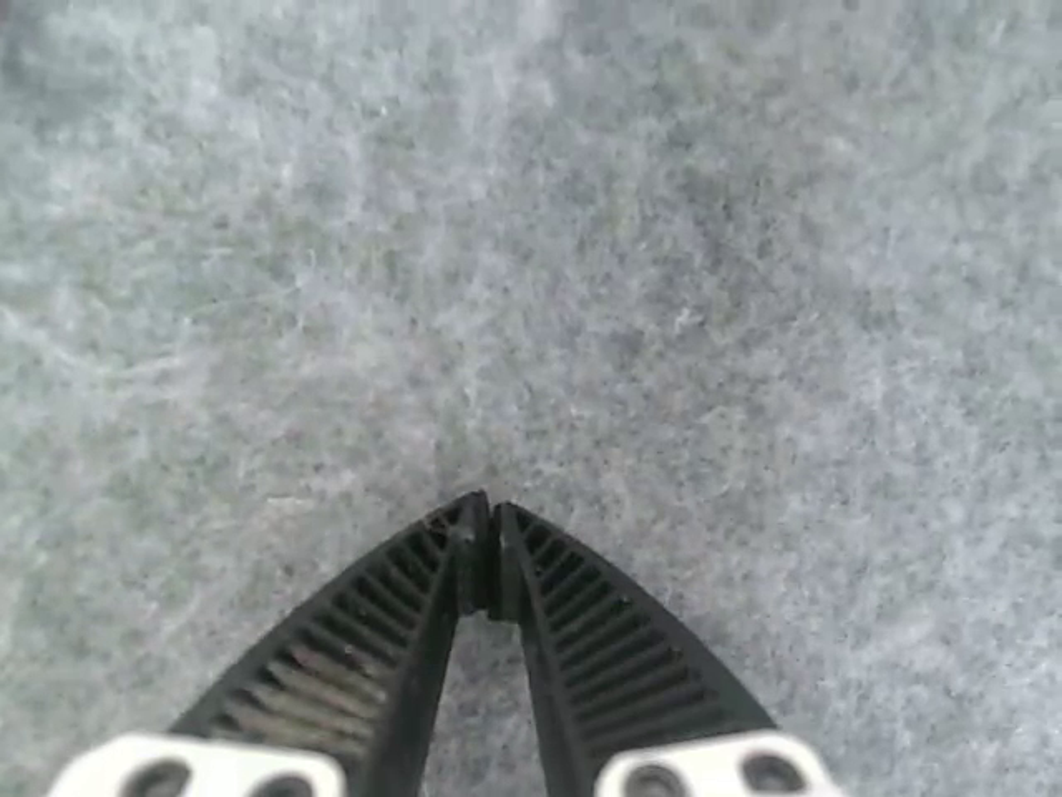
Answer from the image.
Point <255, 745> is 4 centimetres above the tabletop.
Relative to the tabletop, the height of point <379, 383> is 0 centimetres.
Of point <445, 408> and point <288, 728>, point <445, 408> is lower.
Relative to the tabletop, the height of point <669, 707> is 4 centimetres.
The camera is 12 centimetres above the tabletop.
